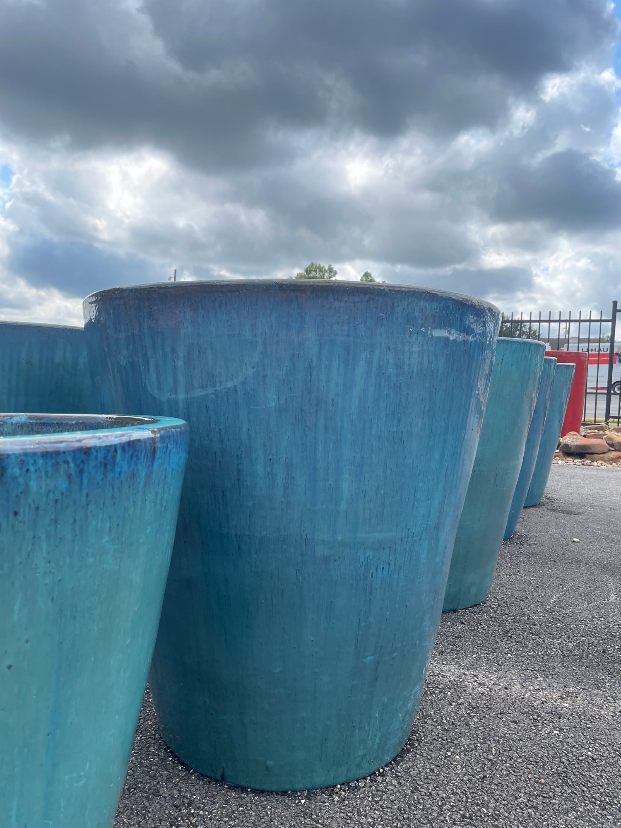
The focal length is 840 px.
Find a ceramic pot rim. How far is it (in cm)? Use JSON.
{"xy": [285, 285], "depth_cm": 177.4}
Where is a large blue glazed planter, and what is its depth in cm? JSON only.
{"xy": [299, 507], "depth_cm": 182.1}
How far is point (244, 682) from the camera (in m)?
1.93
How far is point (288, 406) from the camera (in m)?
1.78
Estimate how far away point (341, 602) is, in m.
1.89
